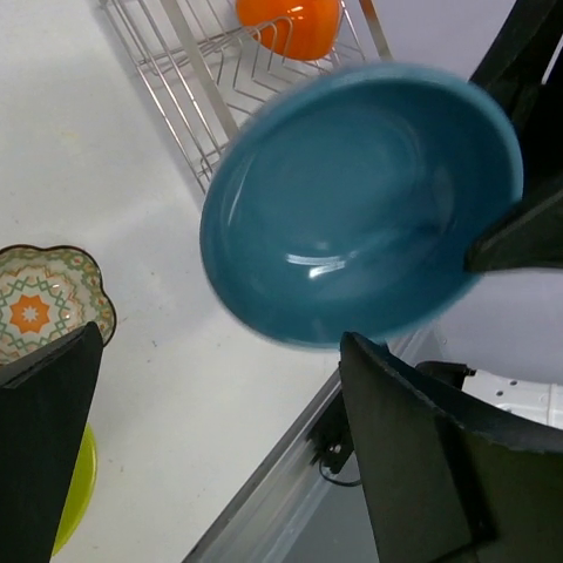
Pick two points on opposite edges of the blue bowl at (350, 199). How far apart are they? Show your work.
Physical span ≈ 11.0 cm
Edges: (284, 340), (429, 69)
Apparent span = √((429 − 284)² + (340 − 69)²) = 307 px
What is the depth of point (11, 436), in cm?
9.2
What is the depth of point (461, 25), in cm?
57.7
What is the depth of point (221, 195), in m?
0.161
